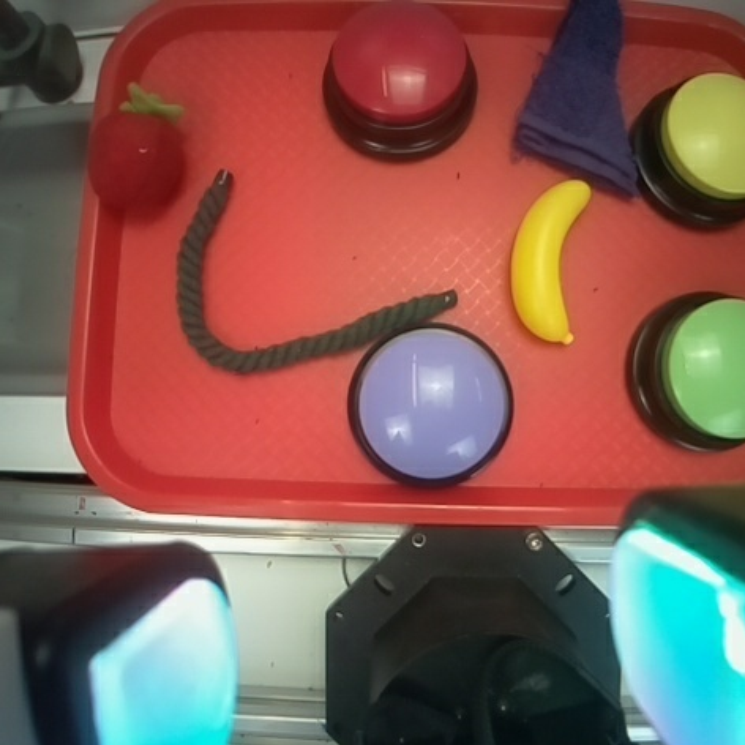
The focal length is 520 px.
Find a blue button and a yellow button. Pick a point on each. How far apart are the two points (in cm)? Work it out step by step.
Blue button: pixel (431, 400), depth ≈ 25.3 cm
Yellow button: pixel (725, 136), depth ≈ 25.9 cm
Gap in the image plane ≈ 20.5 cm
Depth gap = 25.9 − 25.3 = 0.6 cm
Total distance = √(gap in the image plane² + depth gap²) = √(20.5² + 0.6²) = 20.5 cm
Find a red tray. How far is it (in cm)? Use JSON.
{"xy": [297, 472], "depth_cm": 28.2}
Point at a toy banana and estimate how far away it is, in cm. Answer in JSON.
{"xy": [551, 258], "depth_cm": 26.8}
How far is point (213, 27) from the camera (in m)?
0.290
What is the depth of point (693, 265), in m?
0.293
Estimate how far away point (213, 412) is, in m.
0.281
